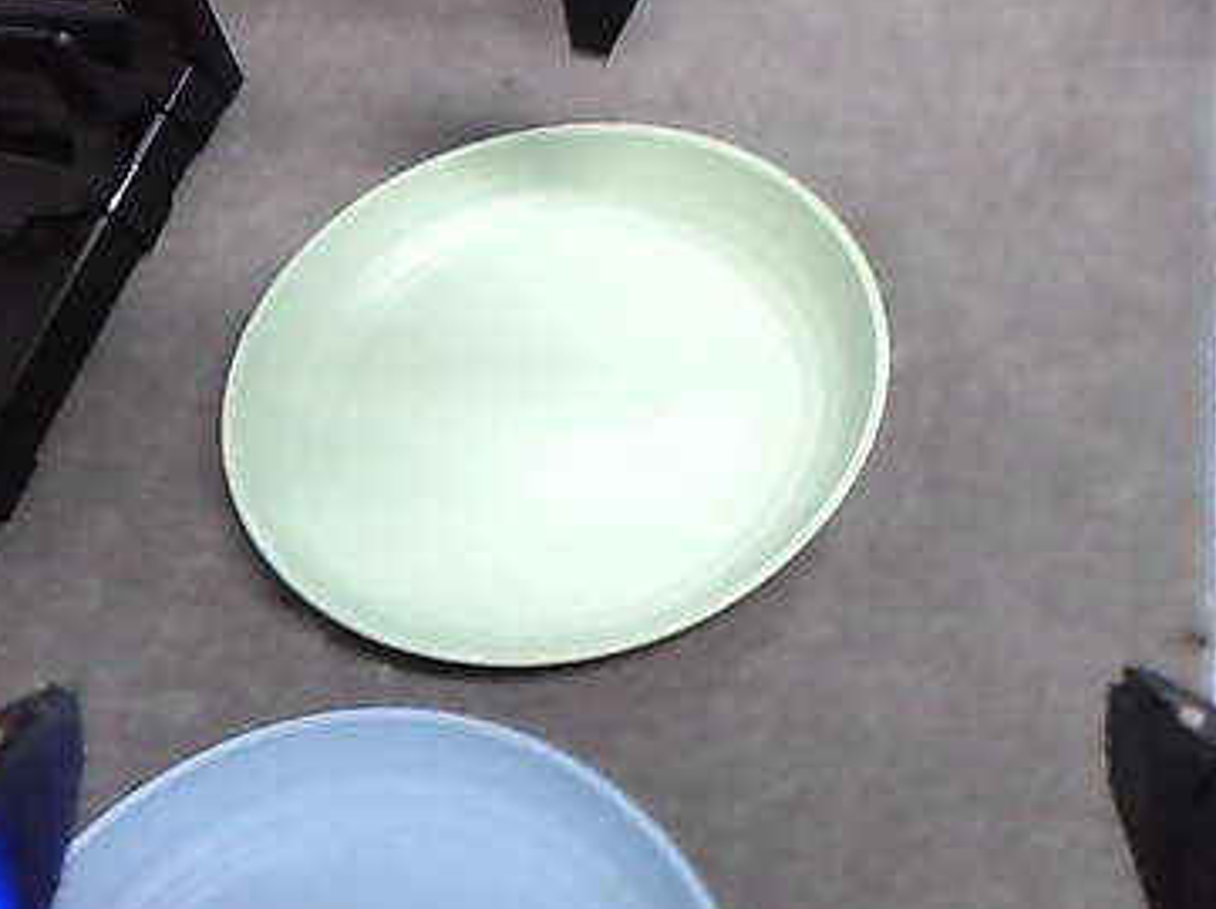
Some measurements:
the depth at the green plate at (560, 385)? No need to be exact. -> 48 cm
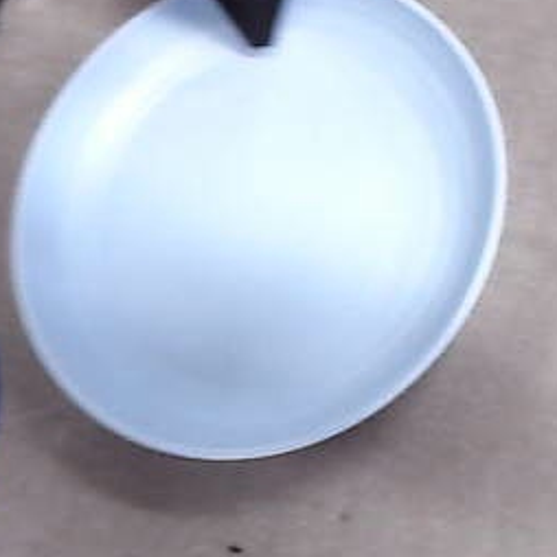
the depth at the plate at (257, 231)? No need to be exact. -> 40 cm
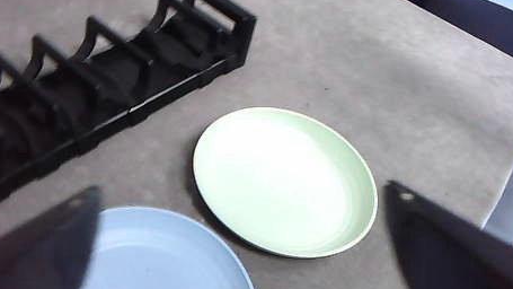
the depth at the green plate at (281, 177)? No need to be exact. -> 56 cm
